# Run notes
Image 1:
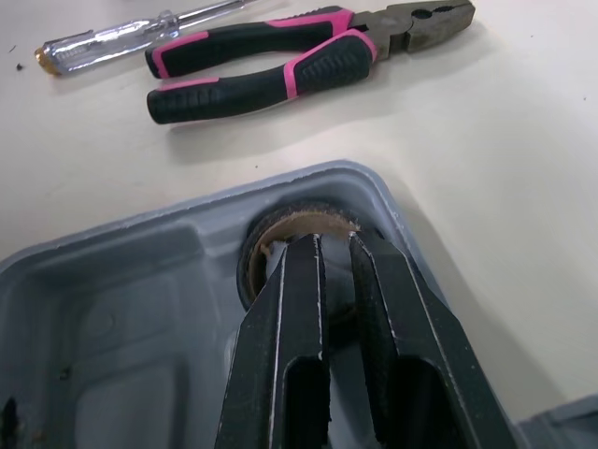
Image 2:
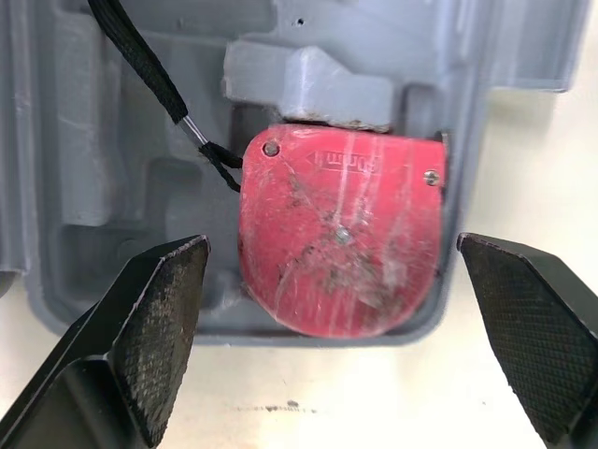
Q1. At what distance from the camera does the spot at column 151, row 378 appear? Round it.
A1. 0.07 meters

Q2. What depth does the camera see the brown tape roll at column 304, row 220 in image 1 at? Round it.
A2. 0.11 meters

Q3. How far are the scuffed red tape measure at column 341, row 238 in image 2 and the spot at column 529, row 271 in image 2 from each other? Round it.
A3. 0.04 meters

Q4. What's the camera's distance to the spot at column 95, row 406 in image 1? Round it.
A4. 0.09 meters

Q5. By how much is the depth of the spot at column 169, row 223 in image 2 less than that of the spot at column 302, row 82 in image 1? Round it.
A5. 0.04 meters

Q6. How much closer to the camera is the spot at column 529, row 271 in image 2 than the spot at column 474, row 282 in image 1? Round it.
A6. 0.04 meters

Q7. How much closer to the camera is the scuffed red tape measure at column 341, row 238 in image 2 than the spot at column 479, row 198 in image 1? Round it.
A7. 0.03 meters

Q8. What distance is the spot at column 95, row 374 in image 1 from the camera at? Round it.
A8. 0.10 meters

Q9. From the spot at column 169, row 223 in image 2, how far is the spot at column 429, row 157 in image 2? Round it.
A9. 0.08 meters

